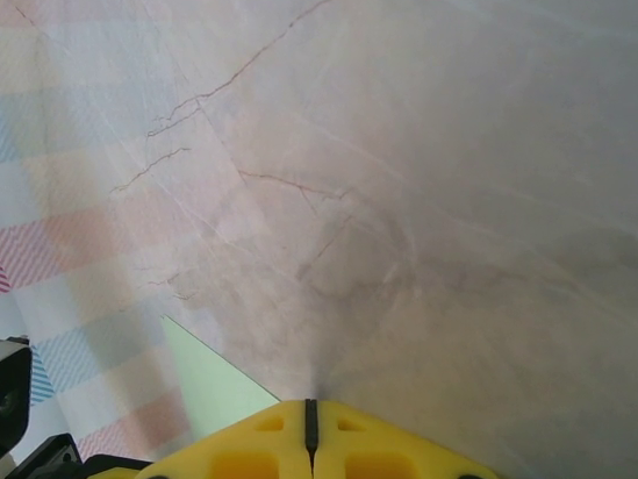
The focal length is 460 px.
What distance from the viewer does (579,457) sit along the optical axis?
0.05m

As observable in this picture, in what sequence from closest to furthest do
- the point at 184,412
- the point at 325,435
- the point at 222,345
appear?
the point at 325,435
the point at 222,345
the point at 184,412

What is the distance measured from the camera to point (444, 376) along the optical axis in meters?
0.06

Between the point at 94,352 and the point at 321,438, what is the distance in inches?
9.73

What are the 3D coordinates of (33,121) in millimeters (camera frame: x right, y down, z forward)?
(-125, -51, 195)

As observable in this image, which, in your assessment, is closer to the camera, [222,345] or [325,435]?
[325,435]

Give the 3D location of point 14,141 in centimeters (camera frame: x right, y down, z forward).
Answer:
(-16.5, -5.3, 24.2)

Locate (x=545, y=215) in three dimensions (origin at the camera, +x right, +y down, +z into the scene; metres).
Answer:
(0.023, -0.002, 0.047)

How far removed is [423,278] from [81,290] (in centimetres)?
22.4

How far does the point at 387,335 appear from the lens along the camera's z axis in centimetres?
7.0

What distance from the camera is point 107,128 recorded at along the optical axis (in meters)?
0.13

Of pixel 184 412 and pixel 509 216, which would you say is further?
pixel 184 412

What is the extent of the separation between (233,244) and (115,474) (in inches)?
5.64

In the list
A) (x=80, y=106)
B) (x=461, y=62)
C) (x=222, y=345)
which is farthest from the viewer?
(x=80, y=106)

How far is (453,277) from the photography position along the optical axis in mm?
58

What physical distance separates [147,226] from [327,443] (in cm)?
8.9

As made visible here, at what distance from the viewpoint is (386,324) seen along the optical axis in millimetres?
70

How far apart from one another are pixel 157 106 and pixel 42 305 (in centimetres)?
36.4

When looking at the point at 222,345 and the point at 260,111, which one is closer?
the point at 260,111

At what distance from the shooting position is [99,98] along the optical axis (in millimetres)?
128

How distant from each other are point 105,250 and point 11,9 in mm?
94

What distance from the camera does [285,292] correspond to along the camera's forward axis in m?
0.09

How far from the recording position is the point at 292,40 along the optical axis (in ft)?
0.21
